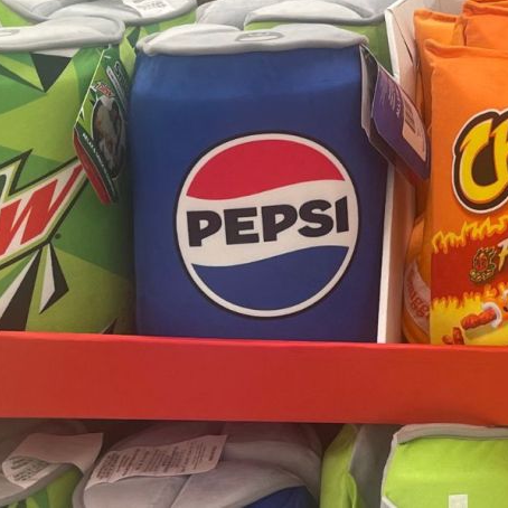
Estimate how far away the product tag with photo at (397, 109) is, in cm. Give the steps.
Endpoints: (365, 48), (415, 182)
True size ≈ 17.7 cm
Apparent size = sqrt((415 - 365)^2 + (182 - 48)^2) = 143 px
Focal length ≈ 1070 px
Distance = focal length * true size / apparent size = 1070 * 17.7 / 143 = 132.4 cm
